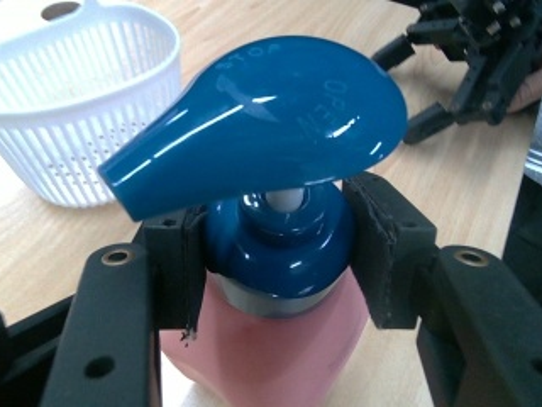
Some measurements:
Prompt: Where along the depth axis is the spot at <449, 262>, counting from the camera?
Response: The camera sees the spot at <449, 262> at a depth of 0.073m.

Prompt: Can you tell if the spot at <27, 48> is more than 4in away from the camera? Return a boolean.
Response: True

